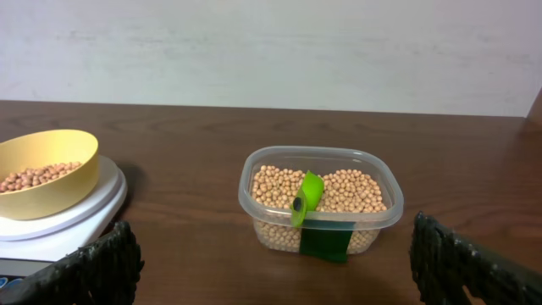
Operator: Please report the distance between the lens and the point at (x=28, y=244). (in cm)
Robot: Approximately 27 centimeters.
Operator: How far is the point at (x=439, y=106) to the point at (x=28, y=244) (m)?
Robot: Looks like 0.74 meters.
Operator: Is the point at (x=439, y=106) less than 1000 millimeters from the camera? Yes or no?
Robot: Yes
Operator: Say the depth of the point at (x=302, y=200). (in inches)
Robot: The camera is 8 inches from the point at (x=302, y=200).
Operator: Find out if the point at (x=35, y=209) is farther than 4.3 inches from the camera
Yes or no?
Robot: Yes
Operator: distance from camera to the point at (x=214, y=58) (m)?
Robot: Depth: 0.56 meters.
